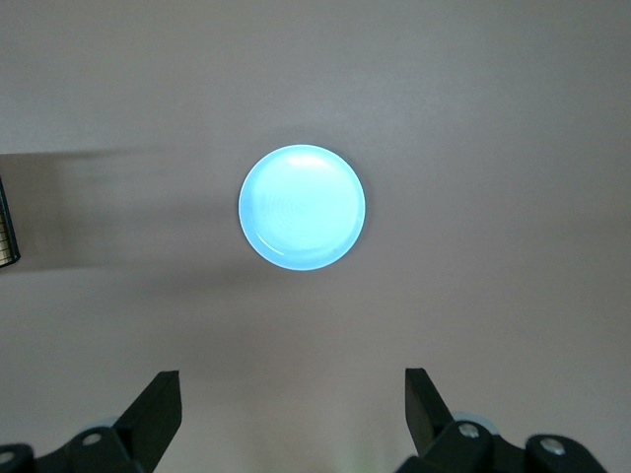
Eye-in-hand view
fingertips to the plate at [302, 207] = 41.9 cm.
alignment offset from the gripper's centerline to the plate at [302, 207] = Left by 0.9 cm / up by 5.8 cm.
